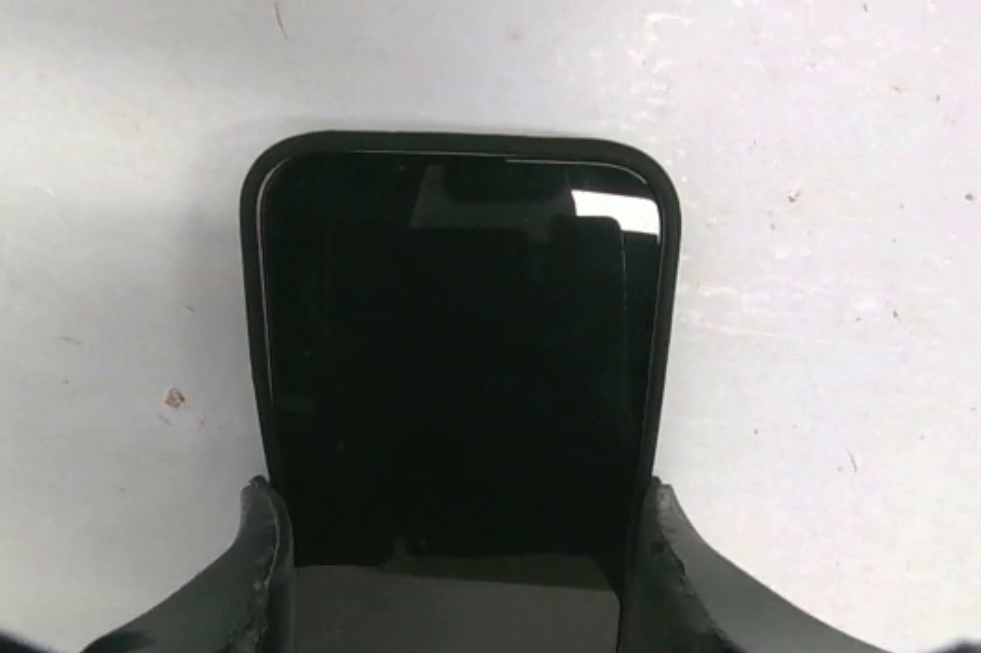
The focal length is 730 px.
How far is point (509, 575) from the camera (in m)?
0.149
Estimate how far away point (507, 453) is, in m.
0.140
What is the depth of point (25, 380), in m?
0.140
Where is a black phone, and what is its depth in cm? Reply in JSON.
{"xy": [458, 294], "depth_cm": 12.9}
